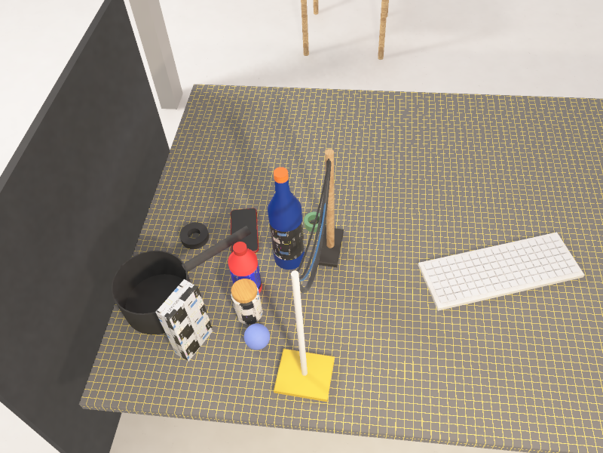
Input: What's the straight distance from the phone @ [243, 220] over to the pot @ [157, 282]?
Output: 0.9ft
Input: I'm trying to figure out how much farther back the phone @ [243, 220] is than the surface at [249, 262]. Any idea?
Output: 0.7ft
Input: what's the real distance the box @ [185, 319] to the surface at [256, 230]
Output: 1.2ft
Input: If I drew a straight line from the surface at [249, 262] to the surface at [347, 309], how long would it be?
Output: 0.8ft
